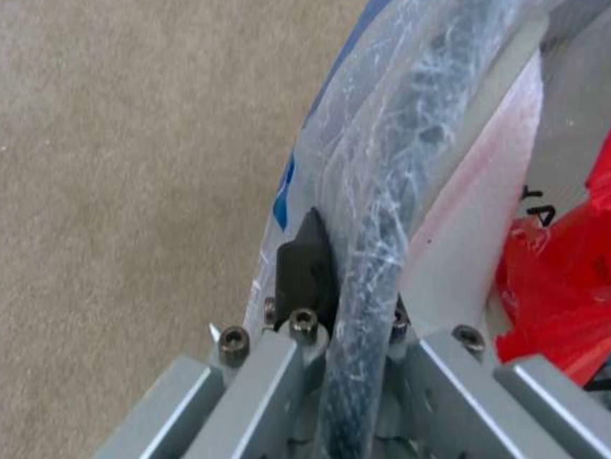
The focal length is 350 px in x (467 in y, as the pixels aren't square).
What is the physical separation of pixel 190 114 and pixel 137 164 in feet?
0.266

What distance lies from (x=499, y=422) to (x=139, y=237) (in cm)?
40.5

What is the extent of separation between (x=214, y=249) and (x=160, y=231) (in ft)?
0.214

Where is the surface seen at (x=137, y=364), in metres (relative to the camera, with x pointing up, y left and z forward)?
(-0.108, 0.179, 0.362)

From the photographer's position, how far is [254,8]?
50.0 centimetres

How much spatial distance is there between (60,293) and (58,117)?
0.171m

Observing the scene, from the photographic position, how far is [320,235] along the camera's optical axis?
0.124 meters

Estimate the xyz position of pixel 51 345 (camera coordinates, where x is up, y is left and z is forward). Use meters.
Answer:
(-0.092, 0.271, 0.357)

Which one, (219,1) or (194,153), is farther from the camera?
(219,1)

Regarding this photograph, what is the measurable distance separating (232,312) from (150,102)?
0.234 metres

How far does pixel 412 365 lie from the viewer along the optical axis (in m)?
0.092

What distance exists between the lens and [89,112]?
16.97 inches

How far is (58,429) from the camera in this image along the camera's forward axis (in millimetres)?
337

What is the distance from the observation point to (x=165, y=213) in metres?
0.410

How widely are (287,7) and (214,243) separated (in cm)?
27.8

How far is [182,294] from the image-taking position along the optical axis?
388 mm

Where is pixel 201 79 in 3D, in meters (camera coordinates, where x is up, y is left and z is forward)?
(0.150, 0.139, 0.463)

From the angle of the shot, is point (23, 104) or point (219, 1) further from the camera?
point (219, 1)

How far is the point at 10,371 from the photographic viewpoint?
345 mm

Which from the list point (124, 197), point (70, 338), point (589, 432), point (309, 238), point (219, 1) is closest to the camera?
point (589, 432)

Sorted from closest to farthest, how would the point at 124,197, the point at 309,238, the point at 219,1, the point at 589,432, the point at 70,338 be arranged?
the point at 589,432 < the point at 309,238 < the point at 70,338 < the point at 124,197 < the point at 219,1

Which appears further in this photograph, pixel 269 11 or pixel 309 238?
pixel 269 11

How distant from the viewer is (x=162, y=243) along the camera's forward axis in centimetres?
40.0
